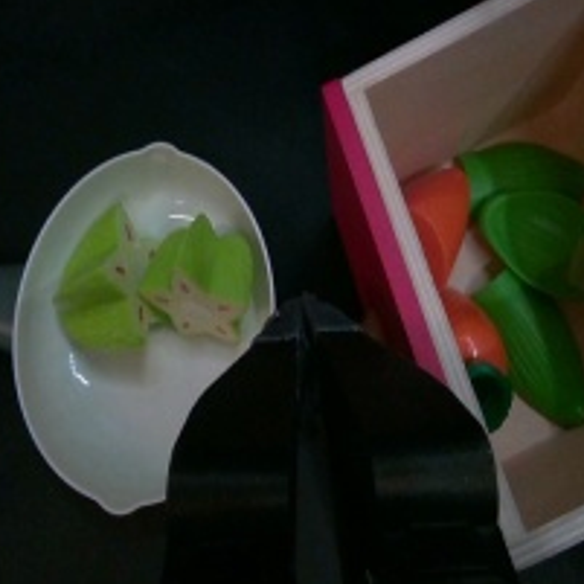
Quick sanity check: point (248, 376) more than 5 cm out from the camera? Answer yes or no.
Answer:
yes
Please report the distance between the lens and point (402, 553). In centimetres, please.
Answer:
It's roughly 7.1 cm from the lens.
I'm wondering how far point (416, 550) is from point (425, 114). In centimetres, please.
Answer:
Roughly 13.0 cm in a straight line.
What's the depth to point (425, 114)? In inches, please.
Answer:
Depth: 6.7 in.
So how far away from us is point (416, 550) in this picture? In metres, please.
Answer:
About 0.071 m.
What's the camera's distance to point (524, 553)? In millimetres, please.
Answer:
Somewhere near 115 mm.
